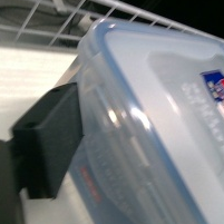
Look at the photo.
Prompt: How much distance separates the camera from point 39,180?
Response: around 8.3 cm

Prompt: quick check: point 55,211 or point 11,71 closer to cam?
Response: point 55,211

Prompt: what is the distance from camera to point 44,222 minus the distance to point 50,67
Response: around -11.4 cm

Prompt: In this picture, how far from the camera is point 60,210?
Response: around 33.2 cm

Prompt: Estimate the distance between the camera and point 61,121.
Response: around 9.3 cm

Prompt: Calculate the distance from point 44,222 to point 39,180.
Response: around 26.4 cm

